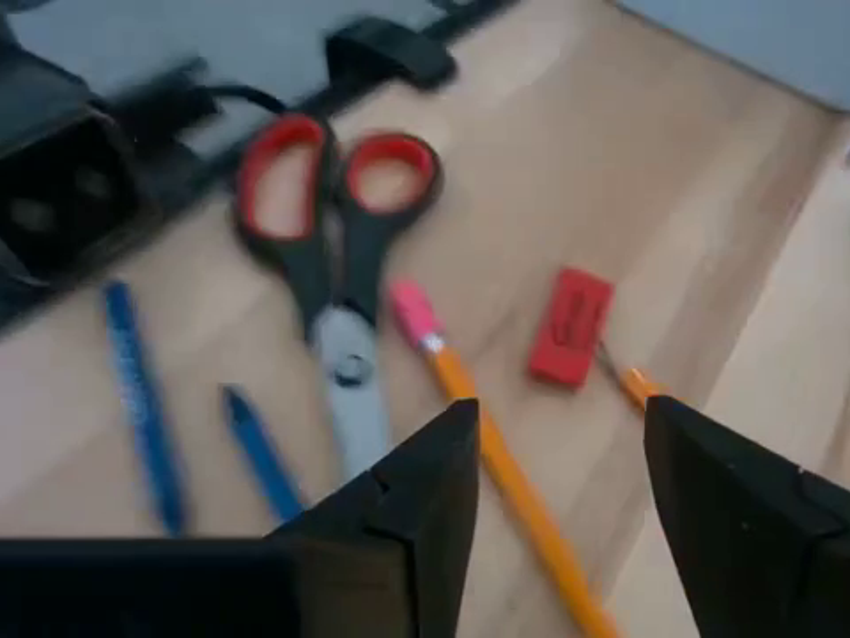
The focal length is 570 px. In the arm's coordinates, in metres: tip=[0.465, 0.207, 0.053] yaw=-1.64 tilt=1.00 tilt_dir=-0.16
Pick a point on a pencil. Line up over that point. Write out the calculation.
Pencil: at (500, 463)
Going straight down, the gripper lands at: (513, 518)
Error right in the picture ≈ -0.004 m
Error up in the picture ≈ 0.016 m
Picture right, in the arm's axes = (cos(yaw), sin(yaw)) = (cos(-1.64), sin(-1.64)) = (-0.069, -0.998)
Picture up, in the arm's axes = (-sin(yaw), cos(yaw)) = (0.998, -0.069)
Move = error right × picture right + error up × picture up = -0.004 × (-0.069, -0.998) + 0.016 × (0.998, -0.069) = (0.016, 0.003) m
New position = tip + move = (0.465, 0.207) + (0.016, 0.003) = (0.481, 0.210) m
Length of the move = √(0.016² + 0.003²) = 0.016 m
Lined up before the move (within 0.02 m)? 0.016 < 0.02, so yes
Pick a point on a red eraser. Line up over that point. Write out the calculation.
Red eraser: at (569, 326)
Going straight down, the gripper lands at: (513, 518)
Error right in the picture ≈ 0.019 m
Error up in the picture ≈ 0.063 m
Picture right, in the arm's axes = (cos(yaw), sin(yaw)) = (cos(-1.64), sin(-1.64)) = (-0.069, -0.998)
Picture up, in the arm's axes = (-sin(yaw), cos(yaw)) = (0.998, -0.069)
Move = error right × picture right + error up × picture up = 0.019 × (-0.069, -0.998) + 0.063 × (0.998, -0.069) = (0.062, -0.023) m
New position = tip + move = (0.465, 0.207) + (0.062, -0.023) = (0.527, 0.184) m
Length of the move = √(0.062² + (-0.023)²) = 0.066 m
Lined up before the move (within 0.02 m)? 0.066 ≥ 0.02, so no
